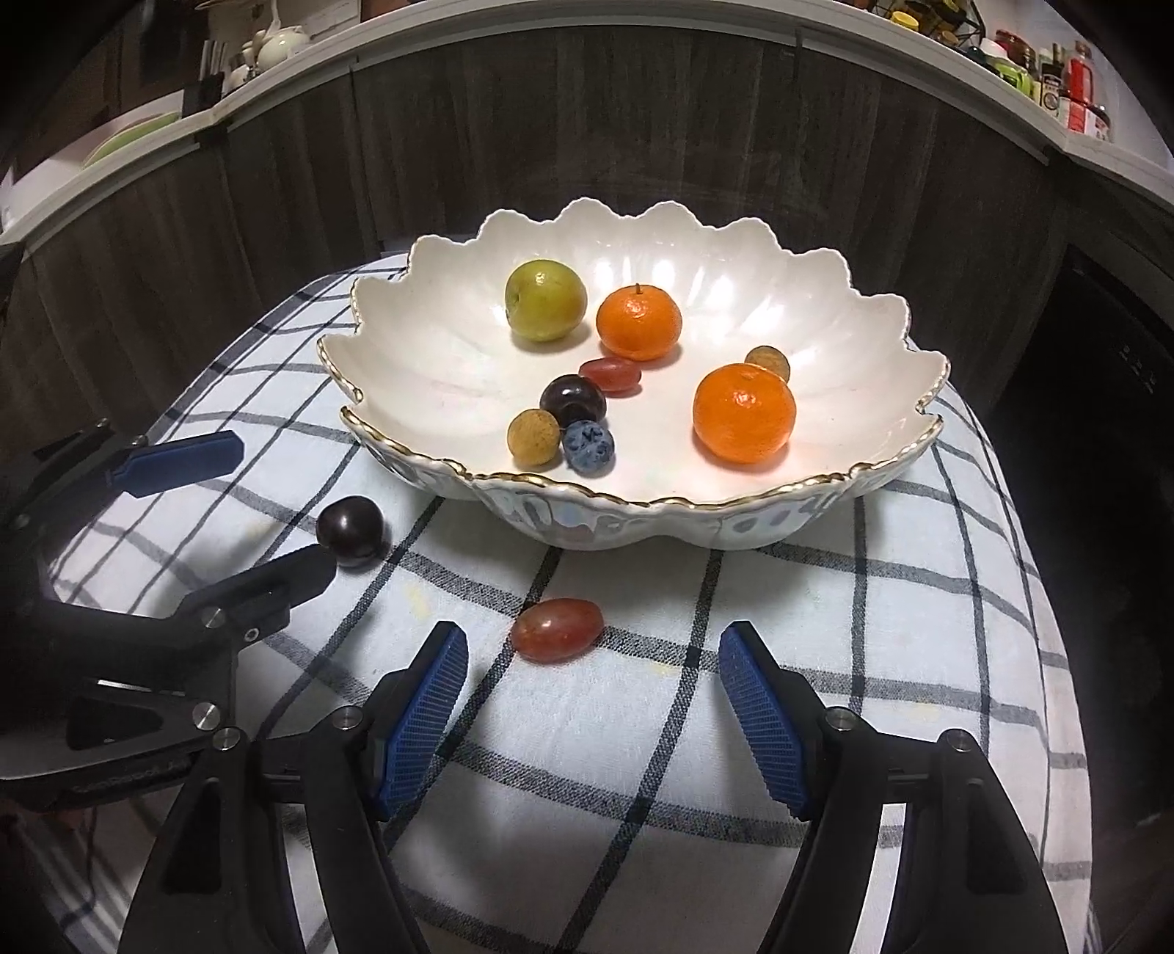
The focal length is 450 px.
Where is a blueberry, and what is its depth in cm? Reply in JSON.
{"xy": [587, 446], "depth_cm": 17.9}
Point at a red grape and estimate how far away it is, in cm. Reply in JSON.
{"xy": [610, 373], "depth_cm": 21.3}
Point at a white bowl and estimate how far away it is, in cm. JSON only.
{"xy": [866, 309], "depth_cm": 20.2}
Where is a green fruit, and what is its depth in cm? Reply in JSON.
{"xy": [547, 299], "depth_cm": 22.5}
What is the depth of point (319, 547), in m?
0.122
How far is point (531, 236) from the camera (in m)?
0.270
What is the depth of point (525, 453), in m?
0.177
